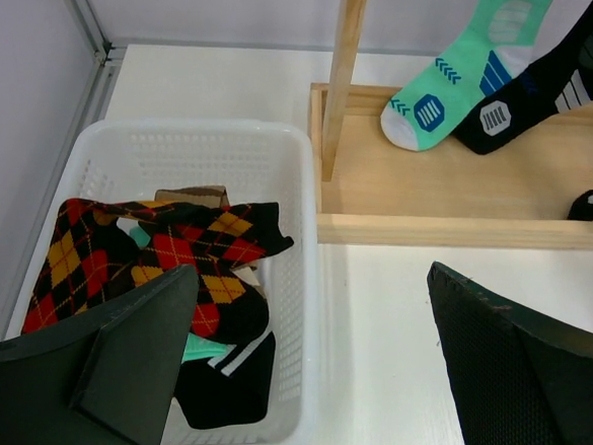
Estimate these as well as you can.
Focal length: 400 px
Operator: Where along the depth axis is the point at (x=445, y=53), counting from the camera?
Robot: around 0.533 meters
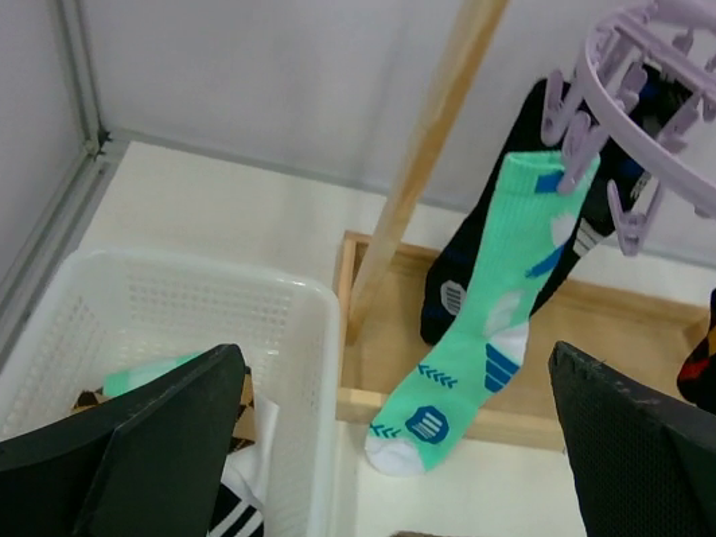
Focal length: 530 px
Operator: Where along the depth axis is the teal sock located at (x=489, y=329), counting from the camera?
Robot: around 0.488 meters
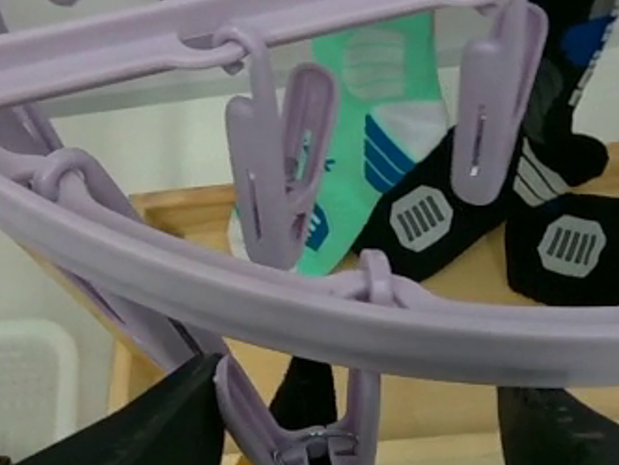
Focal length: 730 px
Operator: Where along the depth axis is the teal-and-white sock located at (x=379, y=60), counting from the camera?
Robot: around 0.466 meters
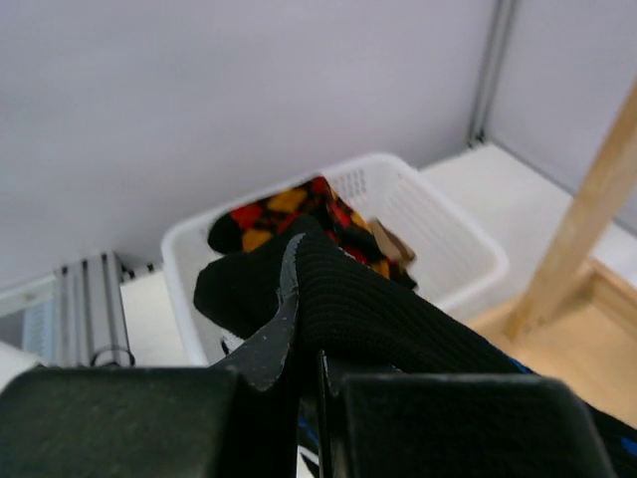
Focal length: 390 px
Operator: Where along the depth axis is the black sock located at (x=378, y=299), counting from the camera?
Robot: around 0.117 meters
